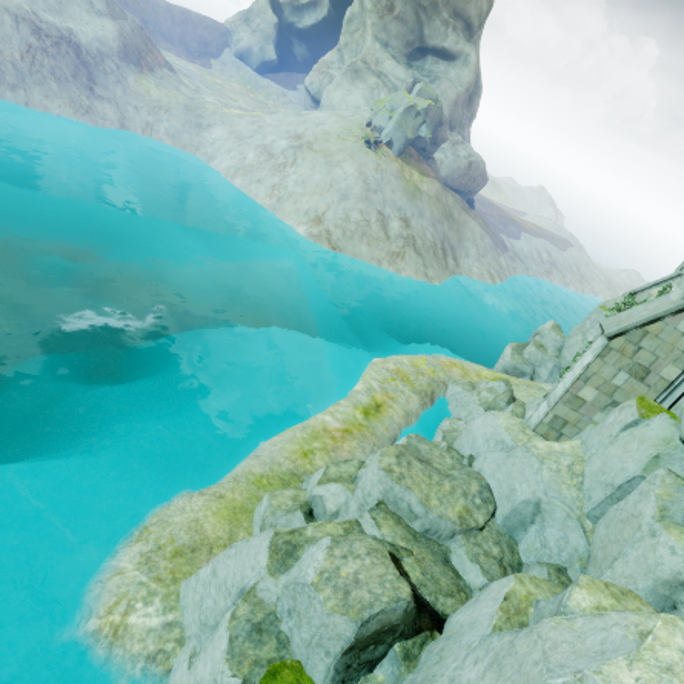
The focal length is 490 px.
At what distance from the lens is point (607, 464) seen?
36.7ft

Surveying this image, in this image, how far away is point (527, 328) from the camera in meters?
46.2

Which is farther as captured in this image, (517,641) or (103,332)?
(103,332)

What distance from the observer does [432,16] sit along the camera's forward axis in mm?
47055

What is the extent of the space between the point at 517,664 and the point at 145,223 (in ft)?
105

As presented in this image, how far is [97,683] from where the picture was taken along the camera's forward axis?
1014 centimetres

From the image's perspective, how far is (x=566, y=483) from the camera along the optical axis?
11470 millimetres

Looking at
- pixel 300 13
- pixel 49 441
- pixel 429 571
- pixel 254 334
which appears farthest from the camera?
pixel 300 13

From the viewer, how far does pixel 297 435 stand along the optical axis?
1766 centimetres

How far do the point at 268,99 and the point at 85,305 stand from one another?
42.3 metres

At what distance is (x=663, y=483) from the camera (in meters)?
9.04

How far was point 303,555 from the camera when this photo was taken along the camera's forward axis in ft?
30.6

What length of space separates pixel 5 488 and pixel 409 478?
10215 mm

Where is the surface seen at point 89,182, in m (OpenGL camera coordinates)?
(-15.75, 9.98, -32.03)

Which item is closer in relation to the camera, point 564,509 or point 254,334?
point 564,509

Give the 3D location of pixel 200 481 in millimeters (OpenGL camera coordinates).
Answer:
(-4387, -4400, -15411)

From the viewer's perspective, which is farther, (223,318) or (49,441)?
(223,318)

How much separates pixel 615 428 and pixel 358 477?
7045 mm

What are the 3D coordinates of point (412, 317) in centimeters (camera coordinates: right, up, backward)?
(557, 185, -3807)

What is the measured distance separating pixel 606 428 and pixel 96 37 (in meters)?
44.2

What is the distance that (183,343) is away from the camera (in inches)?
958

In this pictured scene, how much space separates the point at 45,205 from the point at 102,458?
21.6m

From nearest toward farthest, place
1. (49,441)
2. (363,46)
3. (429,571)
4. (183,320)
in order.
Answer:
(429,571) → (49,441) → (183,320) → (363,46)
